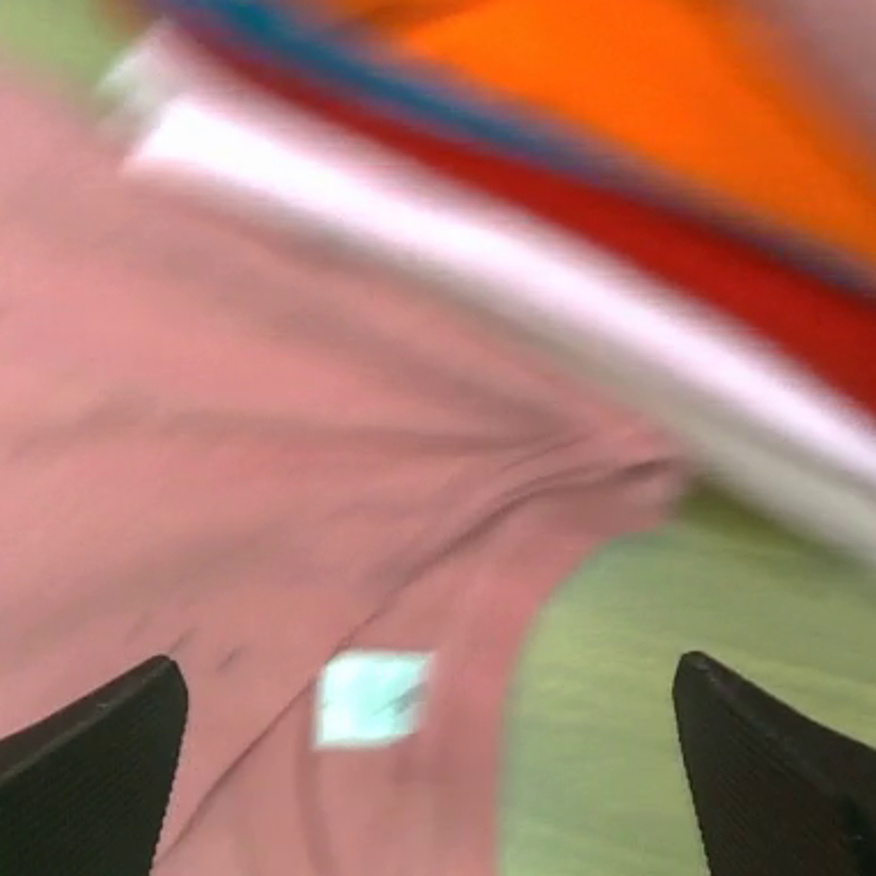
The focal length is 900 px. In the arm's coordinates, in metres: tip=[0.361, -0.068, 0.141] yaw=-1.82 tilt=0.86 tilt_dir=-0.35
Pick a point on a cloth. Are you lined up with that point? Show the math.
Cloth: pixel (221, 136)
Where the gripper would land if it went straight down: (388, 613)
Gap right in the picture ≈ -0.041 m
Gap up in the picture ≈ 0.116 m
Picture right, in the arm's axes = (cos(yaw), sin(yaw)) = (cos(-1.82), sin(-1.82)) = (-0.247, -0.969)
Picture up, in the arm's axes = (-sin(yaw), cos(yaw)) = (0.969, -0.247)
Move = gap right × picture right + gap up × picture up = -0.041 × (-0.247, -0.969) + 0.116 × (0.969, -0.247) = (0.123, 0.011) m
Target = tip + move = (0.361, -0.068) + (0.123, 0.011) = (0.484, -0.057) m
Distance to move = √(0.123² + 0.011²) = 0.123 m
Lined up (within 0.02 m)? 0.123 ≥ 0.02, so no
